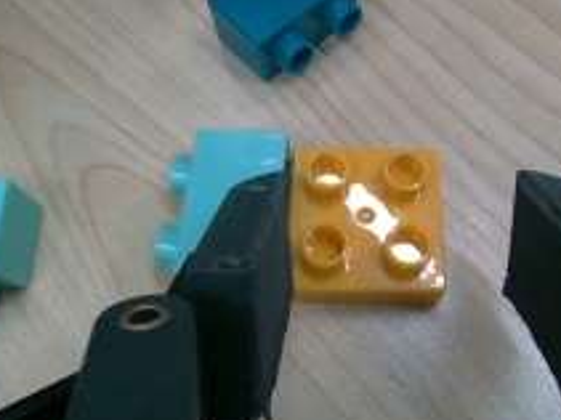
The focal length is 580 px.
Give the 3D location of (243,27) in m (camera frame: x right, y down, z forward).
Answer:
(-0.008, -0.042, 0.133)

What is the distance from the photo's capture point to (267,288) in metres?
0.078

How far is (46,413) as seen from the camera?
0.221ft

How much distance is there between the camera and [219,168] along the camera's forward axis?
105 millimetres

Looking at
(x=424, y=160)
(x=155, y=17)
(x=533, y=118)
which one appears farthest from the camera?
(x=155, y=17)

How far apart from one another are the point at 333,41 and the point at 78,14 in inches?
2.71

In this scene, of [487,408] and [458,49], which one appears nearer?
[487,408]

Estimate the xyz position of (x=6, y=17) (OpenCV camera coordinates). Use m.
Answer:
(-0.072, -0.052, 0.162)

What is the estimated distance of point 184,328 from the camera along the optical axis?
67mm

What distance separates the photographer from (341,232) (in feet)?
0.316

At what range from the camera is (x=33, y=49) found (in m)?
0.156

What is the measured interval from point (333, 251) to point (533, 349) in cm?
4.9

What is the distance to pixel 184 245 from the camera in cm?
9.9

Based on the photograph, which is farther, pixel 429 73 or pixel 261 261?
pixel 429 73

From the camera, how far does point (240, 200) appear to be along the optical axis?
88 millimetres

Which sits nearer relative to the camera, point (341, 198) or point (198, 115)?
point (341, 198)

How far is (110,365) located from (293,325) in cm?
6.2

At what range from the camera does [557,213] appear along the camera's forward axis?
0.256ft

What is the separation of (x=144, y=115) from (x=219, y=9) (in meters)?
0.031

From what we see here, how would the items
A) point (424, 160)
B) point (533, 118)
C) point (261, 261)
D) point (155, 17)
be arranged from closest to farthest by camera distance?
point (261, 261), point (424, 160), point (533, 118), point (155, 17)

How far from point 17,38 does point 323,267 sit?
11.2cm

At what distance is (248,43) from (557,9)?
0.270 feet

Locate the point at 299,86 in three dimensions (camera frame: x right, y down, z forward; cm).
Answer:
(0.5, -3.1, 14.3)
